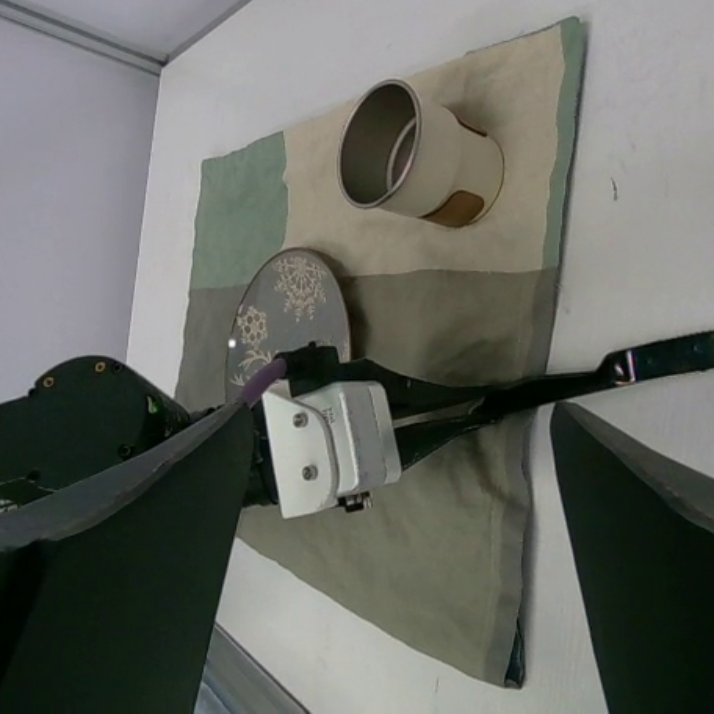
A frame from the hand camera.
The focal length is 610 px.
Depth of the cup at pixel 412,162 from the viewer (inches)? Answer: about 13 inches
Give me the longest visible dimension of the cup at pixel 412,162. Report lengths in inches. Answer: about 4 inches
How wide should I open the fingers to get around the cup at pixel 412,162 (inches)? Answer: about 3 inches
